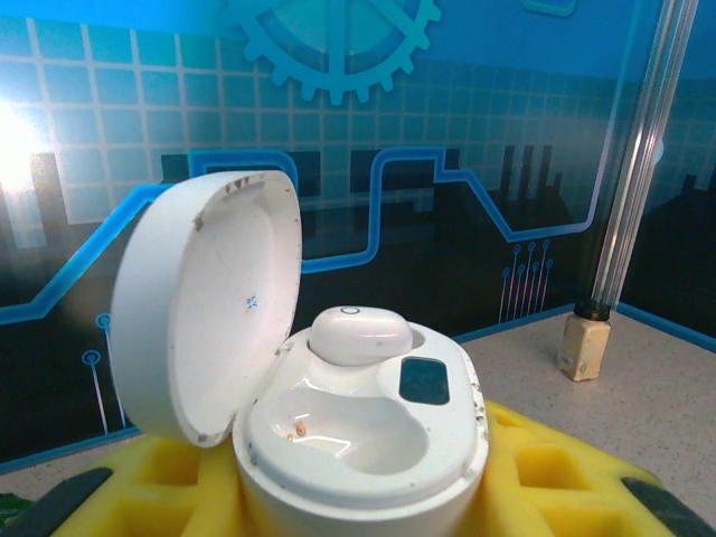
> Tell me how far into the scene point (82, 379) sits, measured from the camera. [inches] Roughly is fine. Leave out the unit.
18
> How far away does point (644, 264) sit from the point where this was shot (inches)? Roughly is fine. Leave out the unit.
32
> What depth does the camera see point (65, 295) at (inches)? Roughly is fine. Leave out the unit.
17
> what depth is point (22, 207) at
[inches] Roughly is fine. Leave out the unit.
15
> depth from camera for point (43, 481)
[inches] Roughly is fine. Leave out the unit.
16
